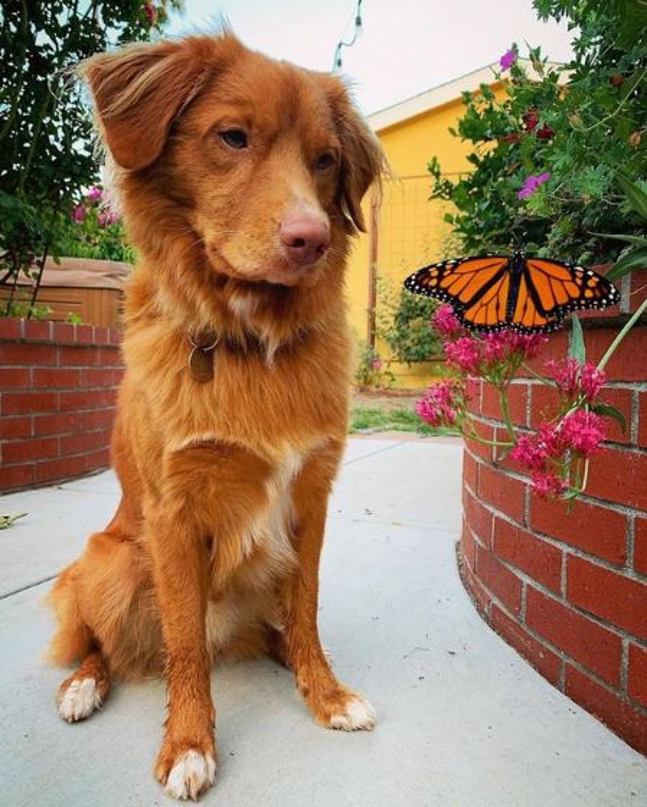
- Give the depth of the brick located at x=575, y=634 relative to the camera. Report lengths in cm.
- Close to 132.7 cm.
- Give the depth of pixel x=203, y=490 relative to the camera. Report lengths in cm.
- Close to 127.4 cm.
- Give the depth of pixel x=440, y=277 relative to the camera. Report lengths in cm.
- Close to 112.3 cm.
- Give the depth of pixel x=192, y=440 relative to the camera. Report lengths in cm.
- Close to 125.6 cm.
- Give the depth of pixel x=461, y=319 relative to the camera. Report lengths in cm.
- Close to 109.7 cm.
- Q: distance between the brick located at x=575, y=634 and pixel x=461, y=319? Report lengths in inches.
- approx 21.0 in
